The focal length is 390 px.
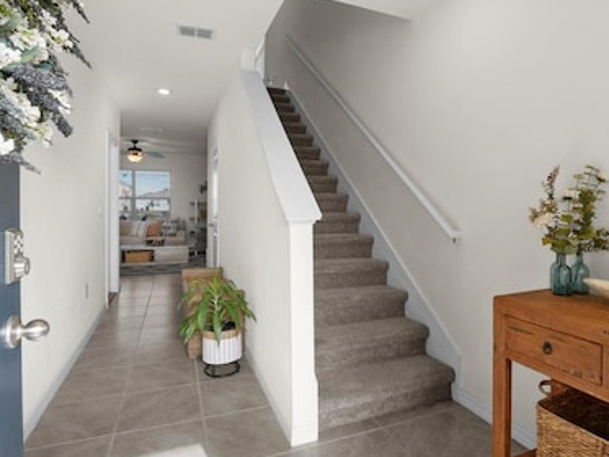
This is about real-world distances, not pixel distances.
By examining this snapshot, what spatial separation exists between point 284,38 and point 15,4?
5.46 m

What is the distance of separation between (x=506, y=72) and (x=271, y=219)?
1.47 meters

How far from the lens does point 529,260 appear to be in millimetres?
1857

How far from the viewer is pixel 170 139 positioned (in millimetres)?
7565

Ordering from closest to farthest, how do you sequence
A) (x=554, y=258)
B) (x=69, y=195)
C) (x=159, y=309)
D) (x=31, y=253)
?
(x=554, y=258) < (x=31, y=253) < (x=69, y=195) < (x=159, y=309)

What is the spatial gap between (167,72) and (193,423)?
3022 millimetres

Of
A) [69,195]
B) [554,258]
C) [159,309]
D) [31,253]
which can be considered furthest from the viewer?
[159,309]

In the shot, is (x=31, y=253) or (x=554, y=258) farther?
(x=31, y=253)

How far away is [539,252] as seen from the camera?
181 centimetres

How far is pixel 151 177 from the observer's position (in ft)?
32.6

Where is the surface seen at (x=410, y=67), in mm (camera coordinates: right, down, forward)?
(751, -1129, 2697)

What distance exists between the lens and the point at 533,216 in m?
1.60

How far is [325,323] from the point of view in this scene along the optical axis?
265cm

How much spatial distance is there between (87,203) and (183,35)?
1.70 meters

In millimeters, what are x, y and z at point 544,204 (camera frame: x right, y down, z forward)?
(998, -99, 1578)

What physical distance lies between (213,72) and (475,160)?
2569 mm

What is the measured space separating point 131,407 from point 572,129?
2739mm

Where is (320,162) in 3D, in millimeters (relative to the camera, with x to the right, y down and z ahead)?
(191, -725, 4247)

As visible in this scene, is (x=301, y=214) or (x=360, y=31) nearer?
(x=301, y=214)

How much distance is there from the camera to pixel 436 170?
8.08 feet

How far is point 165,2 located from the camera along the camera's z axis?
7.90 ft

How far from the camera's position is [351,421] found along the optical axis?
7.01 ft

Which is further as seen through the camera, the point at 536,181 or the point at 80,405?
the point at 80,405
